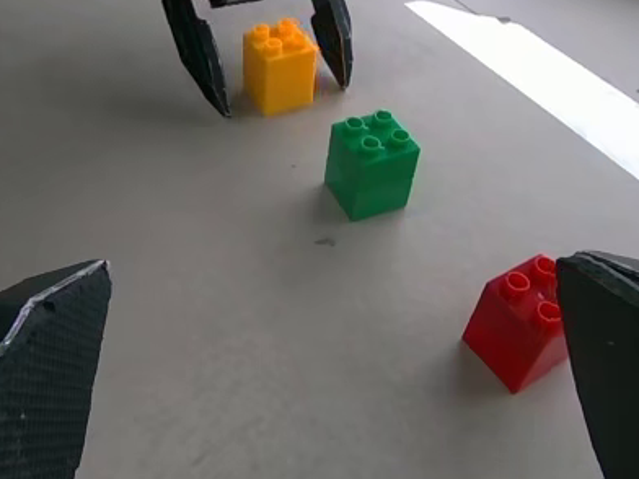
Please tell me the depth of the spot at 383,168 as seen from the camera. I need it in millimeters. Roughly 286 mm.
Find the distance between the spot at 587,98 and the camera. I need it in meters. 0.392 m from the camera.
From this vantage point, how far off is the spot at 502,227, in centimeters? About 31.1 cm.
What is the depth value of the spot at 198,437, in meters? I'd say 0.227 m.
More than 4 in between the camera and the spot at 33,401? No.
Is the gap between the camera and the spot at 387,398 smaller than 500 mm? Yes.
